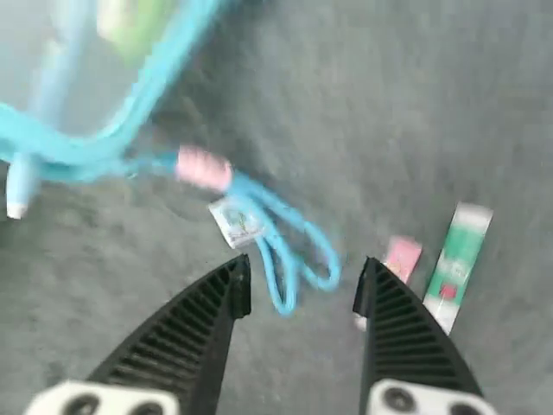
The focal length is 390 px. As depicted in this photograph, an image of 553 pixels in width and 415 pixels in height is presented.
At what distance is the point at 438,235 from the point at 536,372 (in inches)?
4.60

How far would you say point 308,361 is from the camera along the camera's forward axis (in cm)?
24.9

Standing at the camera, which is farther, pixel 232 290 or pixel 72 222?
pixel 72 222

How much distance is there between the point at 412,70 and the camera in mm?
243

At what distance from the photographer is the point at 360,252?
0.24m

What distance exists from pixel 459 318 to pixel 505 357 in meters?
0.04

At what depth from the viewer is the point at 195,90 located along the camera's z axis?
0.758 ft

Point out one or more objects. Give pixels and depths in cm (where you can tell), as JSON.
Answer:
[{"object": "glue stick", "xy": [458, 258], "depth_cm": 23.8}, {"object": "tagged pull cord", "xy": [235, 220]}]

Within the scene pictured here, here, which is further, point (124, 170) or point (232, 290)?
point (124, 170)

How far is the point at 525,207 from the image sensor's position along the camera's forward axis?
0.824 feet

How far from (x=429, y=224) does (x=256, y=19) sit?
0.16m

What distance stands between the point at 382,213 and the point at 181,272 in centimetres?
13.0

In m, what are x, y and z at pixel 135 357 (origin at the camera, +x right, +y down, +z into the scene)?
(-0.033, 0.033, 0.086)

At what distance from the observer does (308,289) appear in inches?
9.61

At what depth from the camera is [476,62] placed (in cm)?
24.5

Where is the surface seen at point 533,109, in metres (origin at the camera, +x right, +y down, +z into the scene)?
(0.158, -0.063, 0.248)

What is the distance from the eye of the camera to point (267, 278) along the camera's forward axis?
241mm

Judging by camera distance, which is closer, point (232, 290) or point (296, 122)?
point (232, 290)
